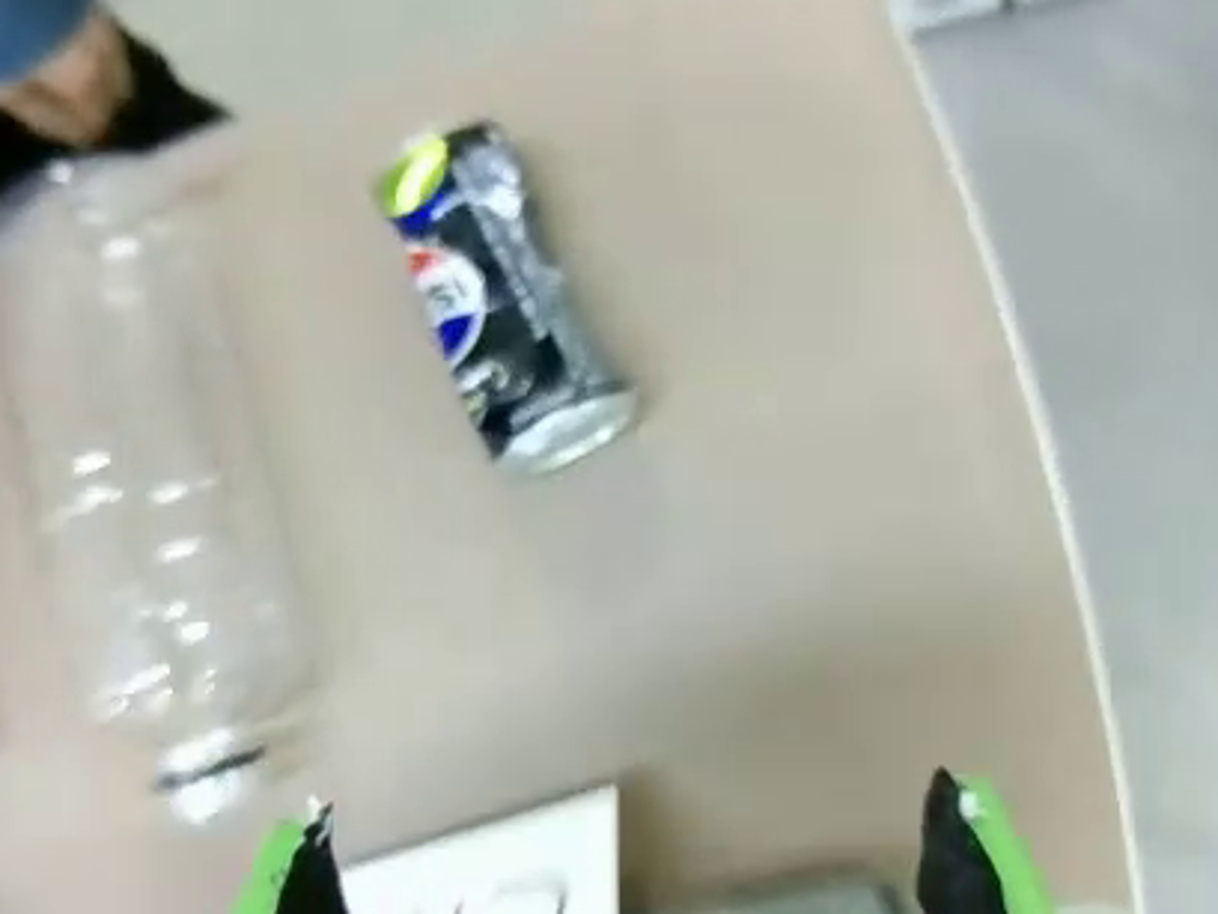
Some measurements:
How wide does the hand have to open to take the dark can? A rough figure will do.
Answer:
4 centimeters.
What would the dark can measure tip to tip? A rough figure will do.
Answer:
12 centimeters.
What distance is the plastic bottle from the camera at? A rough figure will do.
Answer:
40 centimeters.
